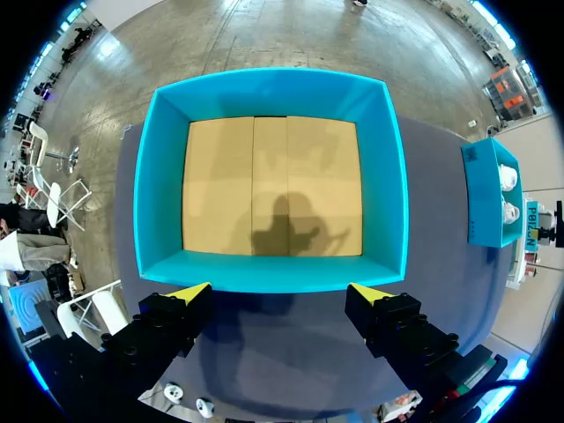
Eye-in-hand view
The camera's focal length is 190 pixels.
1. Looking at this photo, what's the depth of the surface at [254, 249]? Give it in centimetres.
33.8 centimetres
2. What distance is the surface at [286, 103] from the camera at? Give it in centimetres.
29.2 centimetres
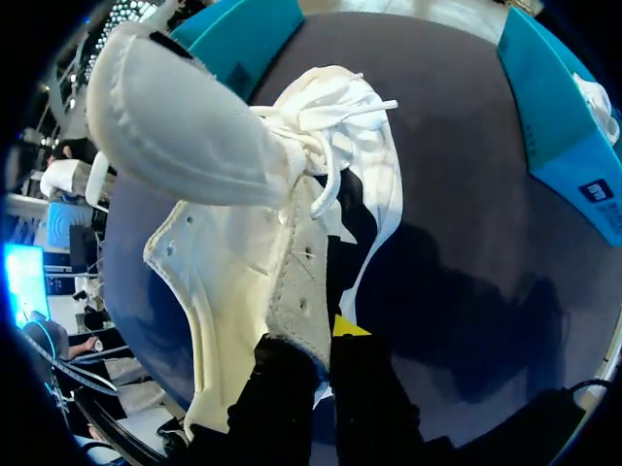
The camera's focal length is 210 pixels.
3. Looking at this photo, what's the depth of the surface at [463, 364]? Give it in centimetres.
16.2 centimetres
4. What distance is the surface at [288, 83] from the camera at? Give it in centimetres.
23.4 centimetres
